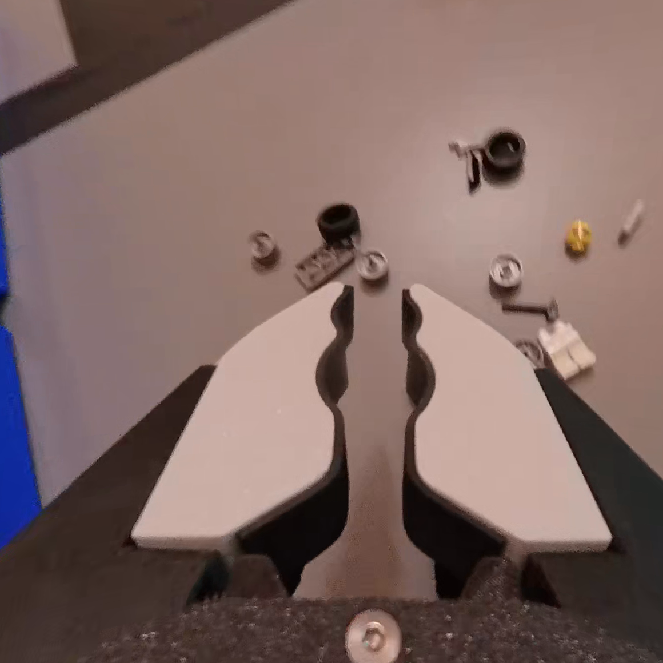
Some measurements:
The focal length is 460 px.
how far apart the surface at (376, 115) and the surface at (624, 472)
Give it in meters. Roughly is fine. 0.23 meters
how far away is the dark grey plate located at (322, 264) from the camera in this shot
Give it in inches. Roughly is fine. 9 inches
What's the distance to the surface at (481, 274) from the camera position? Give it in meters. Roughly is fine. 0.21 meters
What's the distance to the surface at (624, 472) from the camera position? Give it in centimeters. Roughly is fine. 7 centimeters
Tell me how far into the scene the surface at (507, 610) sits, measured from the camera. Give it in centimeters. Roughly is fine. 5 centimeters
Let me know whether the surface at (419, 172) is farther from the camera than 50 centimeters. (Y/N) N
